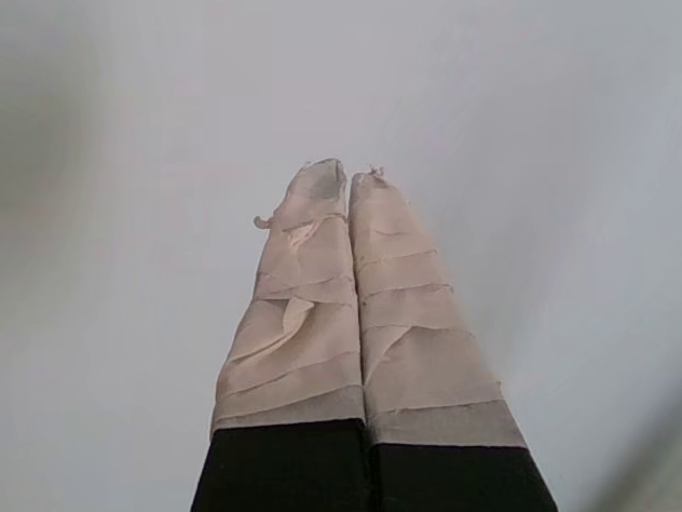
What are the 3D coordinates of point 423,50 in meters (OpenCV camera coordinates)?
(0.037, -0.094, 0.318)

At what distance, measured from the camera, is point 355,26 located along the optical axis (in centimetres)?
29.4

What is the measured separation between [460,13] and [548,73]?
7.3 cm

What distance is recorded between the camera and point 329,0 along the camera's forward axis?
0.923 ft

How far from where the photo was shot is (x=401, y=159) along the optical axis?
350 mm

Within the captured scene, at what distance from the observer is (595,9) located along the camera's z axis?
1.155 ft

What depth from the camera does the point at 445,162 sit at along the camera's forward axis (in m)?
0.365

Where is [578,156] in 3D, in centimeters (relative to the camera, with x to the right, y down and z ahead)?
(13.6, -5.8, 41.3)

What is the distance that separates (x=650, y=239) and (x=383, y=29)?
0.953 feet

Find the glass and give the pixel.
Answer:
[338, 14]

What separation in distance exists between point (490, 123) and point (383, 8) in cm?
9.8

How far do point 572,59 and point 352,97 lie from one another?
128 millimetres

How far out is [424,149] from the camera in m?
0.354

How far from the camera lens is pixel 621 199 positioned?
458 mm

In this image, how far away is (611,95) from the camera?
0.396 meters
